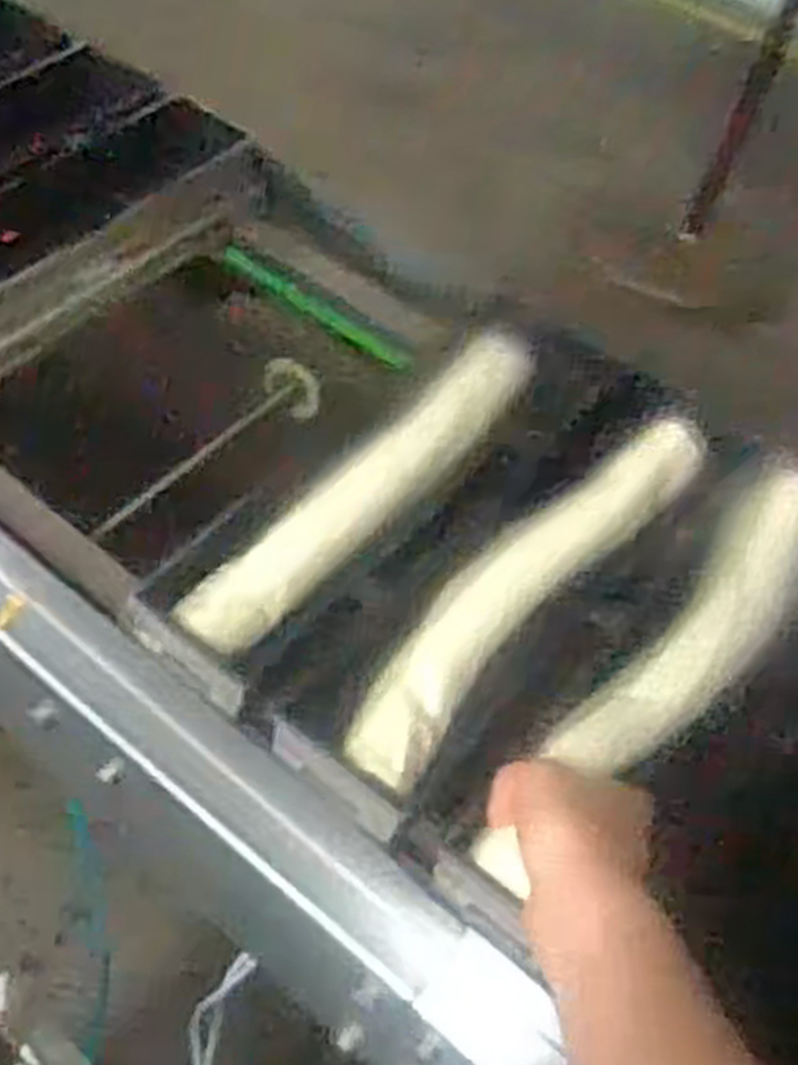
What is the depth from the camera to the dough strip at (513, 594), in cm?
69.8
